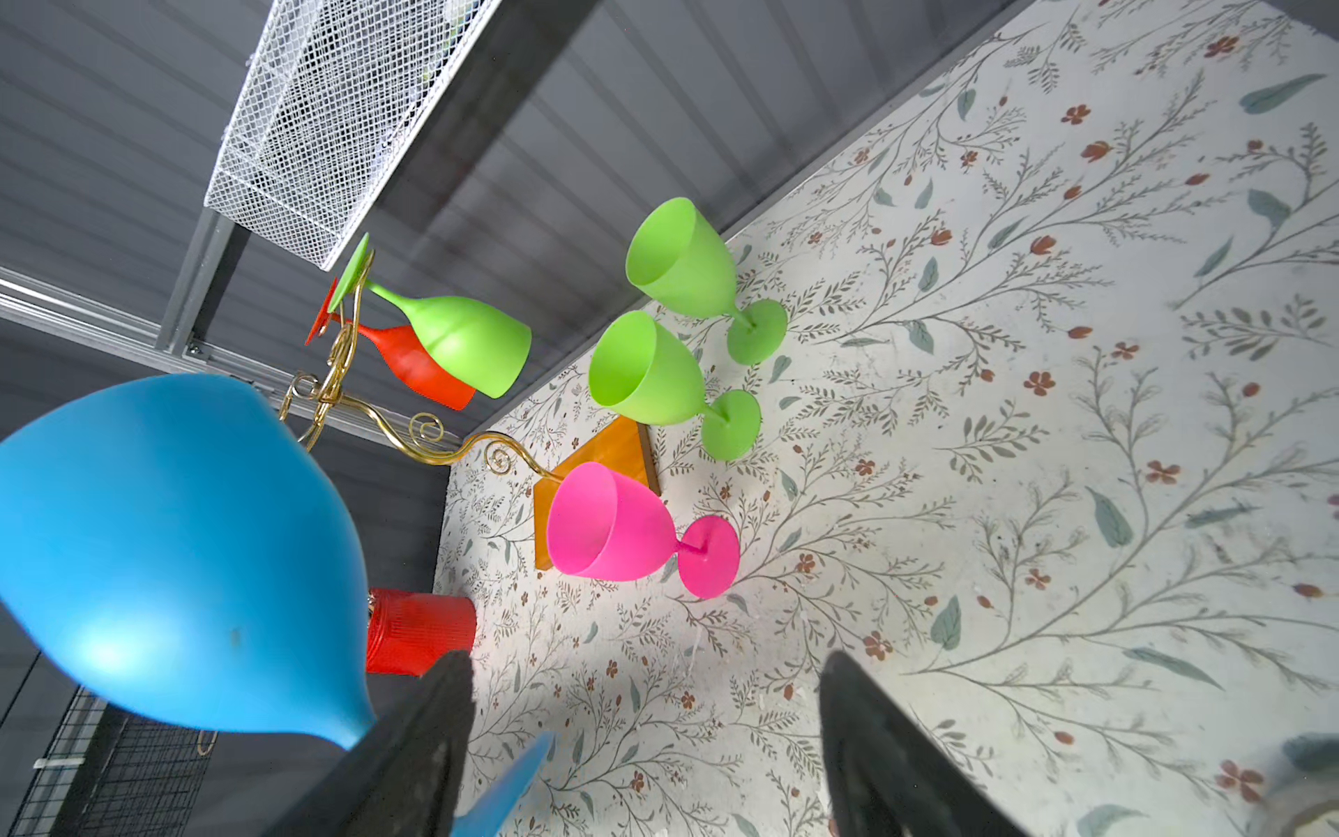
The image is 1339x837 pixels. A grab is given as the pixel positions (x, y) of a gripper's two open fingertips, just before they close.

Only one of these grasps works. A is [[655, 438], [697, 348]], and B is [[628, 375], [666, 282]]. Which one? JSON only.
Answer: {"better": "A", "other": "slips"}

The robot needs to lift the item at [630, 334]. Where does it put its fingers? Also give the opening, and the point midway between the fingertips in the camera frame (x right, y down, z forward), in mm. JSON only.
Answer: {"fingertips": [[680, 450], [725, 368]], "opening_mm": 90, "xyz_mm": [58, 1, 471]}

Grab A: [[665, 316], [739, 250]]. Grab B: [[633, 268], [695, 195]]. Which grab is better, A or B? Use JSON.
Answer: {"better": "A", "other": "slips"}

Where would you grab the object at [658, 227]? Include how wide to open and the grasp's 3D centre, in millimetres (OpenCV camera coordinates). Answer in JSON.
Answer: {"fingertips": [[702, 342], [761, 269]], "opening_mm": 90, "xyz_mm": [90, -98, 488]}

